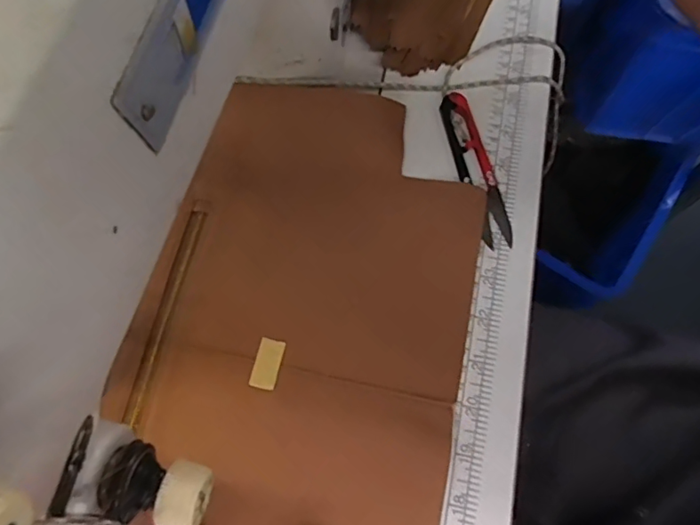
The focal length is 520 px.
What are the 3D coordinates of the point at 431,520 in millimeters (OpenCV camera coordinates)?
(42, 134, 274)

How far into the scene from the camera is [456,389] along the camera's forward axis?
0.293 metres

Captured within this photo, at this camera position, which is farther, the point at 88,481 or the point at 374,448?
the point at 374,448

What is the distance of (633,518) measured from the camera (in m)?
0.395

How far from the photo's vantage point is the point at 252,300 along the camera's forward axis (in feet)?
0.999

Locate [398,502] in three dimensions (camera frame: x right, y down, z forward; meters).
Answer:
(0.026, 0.126, 0.276)

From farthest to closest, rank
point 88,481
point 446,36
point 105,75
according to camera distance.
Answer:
1. point 446,36
2. point 88,481
3. point 105,75

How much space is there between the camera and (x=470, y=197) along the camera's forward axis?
1.076 ft

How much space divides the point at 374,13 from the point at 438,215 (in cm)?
14.7

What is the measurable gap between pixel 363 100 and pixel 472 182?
0.282 ft

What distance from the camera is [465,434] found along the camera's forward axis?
0.286 meters

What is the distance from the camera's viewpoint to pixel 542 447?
17.32 inches

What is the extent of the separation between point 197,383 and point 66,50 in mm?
214

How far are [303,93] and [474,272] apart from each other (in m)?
0.150

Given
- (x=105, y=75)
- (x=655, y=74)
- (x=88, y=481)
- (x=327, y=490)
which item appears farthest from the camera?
(x=655, y=74)

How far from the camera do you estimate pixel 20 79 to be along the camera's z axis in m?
0.104

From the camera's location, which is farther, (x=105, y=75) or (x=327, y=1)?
(x=327, y=1)

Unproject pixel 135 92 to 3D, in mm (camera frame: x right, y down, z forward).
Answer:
(-55, -43, 131)

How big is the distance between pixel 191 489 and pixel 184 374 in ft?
0.462

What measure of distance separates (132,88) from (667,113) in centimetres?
61.5

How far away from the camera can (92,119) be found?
12.0 cm

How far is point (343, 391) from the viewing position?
11.41 inches
